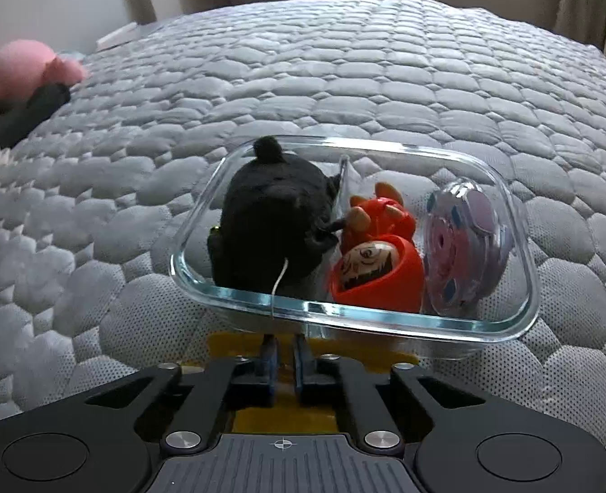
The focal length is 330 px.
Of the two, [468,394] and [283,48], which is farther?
[283,48]

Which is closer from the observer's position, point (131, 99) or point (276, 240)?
point (276, 240)

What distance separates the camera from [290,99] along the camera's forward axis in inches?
15.36

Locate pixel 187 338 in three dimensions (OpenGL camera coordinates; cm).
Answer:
(-7.1, -5.7, -19.6)

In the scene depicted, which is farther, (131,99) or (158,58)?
(158,58)

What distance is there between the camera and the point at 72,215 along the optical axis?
11.48 inches

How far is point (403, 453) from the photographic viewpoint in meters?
0.055

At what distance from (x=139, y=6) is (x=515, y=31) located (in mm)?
1574

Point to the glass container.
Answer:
[354,319]

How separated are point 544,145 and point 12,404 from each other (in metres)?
0.559

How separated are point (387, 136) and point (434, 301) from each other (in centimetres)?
20.1

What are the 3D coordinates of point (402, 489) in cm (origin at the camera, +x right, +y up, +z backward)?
(1.7, -4.0, -4.4)

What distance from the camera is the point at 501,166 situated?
27.5cm

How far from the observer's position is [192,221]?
0.186 m

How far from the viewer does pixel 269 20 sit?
0.757 metres

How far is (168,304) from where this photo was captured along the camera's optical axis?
0.211 m

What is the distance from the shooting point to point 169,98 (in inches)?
17.70

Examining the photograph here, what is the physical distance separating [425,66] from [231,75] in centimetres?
30.4
